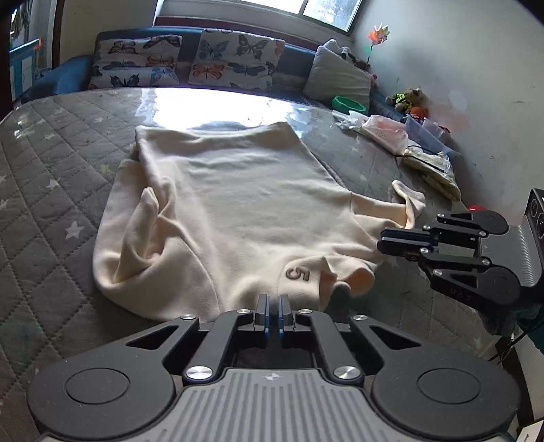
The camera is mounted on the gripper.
Comparing point (276, 90) with point (62, 197), the nearer to the camera is point (62, 197).
Between point (224, 28) and point (97, 261), the one that lies farther from the camera is point (224, 28).
Relative to the camera, point (181, 253) sits at a depth of 8 inches.
Measured from the camera, point (471, 146) is 52 inches away.
Looking through the camera, point (312, 154) is about 17 inches away.
